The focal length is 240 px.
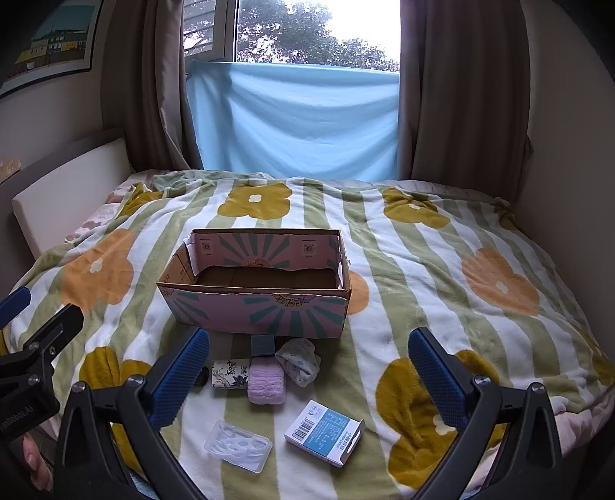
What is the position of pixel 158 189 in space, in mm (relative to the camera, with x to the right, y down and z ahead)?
(-629, -313, 822)

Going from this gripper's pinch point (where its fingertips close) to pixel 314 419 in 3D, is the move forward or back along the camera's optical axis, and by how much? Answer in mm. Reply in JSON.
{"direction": "forward", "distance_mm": 129}

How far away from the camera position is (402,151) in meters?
0.973

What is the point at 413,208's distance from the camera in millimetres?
752

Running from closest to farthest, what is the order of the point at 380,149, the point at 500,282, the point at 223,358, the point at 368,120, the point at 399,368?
the point at 399,368
the point at 223,358
the point at 500,282
the point at 368,120
the point at 380,149

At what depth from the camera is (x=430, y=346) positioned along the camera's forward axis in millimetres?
88

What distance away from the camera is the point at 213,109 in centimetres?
97.4

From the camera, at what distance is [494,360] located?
0.951 feet

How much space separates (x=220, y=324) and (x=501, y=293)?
0.638 meters

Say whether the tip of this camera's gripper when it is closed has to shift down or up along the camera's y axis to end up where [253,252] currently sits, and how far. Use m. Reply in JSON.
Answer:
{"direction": "up", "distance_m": 0.058}

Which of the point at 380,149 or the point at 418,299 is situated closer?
the point at 418,299

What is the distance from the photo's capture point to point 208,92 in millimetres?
911

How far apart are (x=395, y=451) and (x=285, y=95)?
1.310 meters

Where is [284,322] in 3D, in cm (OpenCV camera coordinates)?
(-3.6, 9.3, 36.5)

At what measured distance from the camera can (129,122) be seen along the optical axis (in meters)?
0.797

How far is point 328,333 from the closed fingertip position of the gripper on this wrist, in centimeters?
26.1

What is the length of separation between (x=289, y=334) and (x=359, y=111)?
1.087 metres

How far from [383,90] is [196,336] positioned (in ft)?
4.143

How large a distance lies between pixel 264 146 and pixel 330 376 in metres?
1.128

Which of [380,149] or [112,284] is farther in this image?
[380,149]

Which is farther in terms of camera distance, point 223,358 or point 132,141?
point 132,141

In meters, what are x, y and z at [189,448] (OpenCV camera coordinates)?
(-0.166, 0.261, 0.223)

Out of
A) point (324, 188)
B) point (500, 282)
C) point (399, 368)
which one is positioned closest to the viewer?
point (399, 368)

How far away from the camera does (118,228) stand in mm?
531

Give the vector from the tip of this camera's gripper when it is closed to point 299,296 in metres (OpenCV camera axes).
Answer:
(-0.012, 0.011, 0.201)

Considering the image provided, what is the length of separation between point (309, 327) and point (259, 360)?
9.6 centimetres

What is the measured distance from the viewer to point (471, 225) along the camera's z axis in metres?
0.691
